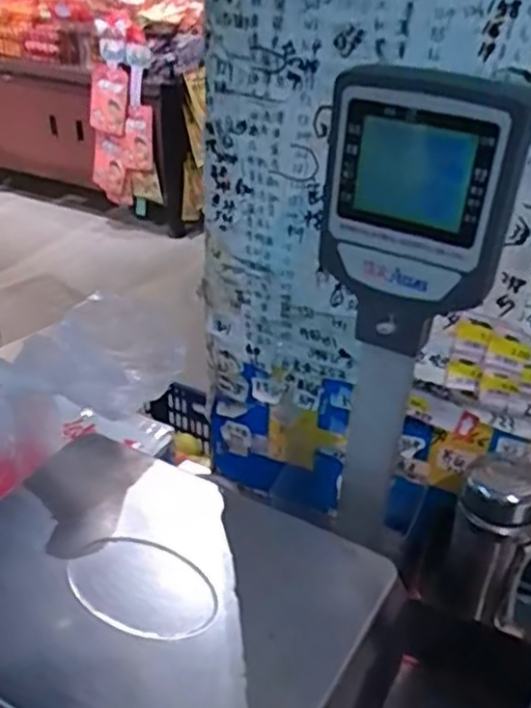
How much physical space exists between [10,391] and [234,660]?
387 millimetres

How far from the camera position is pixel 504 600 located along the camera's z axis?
2.201ft

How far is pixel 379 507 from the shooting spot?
0.64m

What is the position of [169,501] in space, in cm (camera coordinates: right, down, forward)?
(-8.8, 13.5, 65.2)

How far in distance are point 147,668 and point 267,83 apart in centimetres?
47.5

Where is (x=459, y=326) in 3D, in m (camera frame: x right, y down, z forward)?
(0.170, -0.023, 0.641)

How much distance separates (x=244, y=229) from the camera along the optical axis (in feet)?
2.28

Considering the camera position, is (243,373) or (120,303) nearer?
(120,303)

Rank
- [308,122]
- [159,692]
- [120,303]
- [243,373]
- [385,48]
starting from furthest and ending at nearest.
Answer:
[243,373] → [120,303] → [308,122] → [385,48] → [159,692]

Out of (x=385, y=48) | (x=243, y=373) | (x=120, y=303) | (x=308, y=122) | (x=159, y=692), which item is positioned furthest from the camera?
(x=243, y=373)

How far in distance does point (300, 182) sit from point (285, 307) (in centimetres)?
12.5

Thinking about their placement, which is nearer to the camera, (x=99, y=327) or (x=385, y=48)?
(x=385, y=48)

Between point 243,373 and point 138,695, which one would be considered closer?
point 138,695

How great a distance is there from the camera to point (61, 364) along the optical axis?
0.69 metres

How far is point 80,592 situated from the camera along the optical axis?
1.803ft

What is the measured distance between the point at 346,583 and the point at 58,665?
0.745ft

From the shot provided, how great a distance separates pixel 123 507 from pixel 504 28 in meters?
0.47

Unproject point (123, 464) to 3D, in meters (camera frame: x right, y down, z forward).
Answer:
(-0.133, 0.103, 0.665)

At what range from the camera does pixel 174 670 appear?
0.49m

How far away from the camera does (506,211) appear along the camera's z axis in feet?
1.54

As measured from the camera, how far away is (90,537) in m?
0.59

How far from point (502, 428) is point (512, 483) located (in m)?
0.06

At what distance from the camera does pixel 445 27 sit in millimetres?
537
